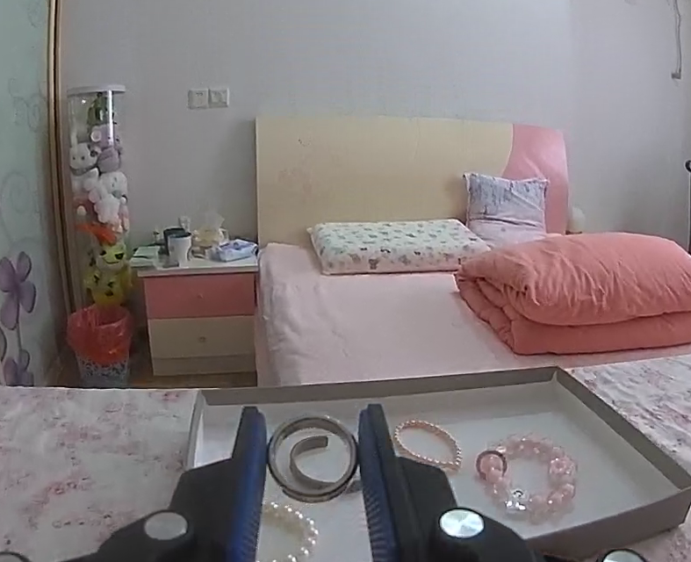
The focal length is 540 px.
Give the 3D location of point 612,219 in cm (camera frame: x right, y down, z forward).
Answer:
(145.5, -33.5, 267.2)

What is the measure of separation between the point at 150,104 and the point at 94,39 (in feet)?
1.327

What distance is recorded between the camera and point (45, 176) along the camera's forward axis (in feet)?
6.343

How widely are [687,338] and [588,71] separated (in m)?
1.696

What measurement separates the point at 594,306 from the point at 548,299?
134 millimetres

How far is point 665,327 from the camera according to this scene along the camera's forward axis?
129.5 cm

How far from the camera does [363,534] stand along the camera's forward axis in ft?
1.005

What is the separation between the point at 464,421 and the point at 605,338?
1.024 m

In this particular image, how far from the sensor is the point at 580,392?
43.6cm

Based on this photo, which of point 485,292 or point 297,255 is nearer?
point 485,292

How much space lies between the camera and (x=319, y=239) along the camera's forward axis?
2059 millimetres

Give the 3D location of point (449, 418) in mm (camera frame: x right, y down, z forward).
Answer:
(88, 115, 440)

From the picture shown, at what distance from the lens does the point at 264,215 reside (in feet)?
7.360

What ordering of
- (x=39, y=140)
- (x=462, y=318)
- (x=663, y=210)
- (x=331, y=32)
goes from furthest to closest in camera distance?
(x=663, y=210) → (x=331, y=32) → (x=39, y=140) → (x=462, y=318)

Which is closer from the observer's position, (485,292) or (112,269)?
(485,292)

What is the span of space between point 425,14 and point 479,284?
134.7 cm

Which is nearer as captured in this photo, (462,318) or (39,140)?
(462,318)

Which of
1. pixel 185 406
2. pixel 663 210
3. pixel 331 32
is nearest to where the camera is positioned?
pixel 185 406

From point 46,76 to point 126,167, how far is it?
1.788 ft

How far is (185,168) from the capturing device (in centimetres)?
221.3

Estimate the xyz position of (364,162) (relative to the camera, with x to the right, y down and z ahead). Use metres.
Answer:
(0.085, -0.506, 2.278)

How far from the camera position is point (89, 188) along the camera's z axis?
1958 mm

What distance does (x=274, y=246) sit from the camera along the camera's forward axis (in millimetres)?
2234
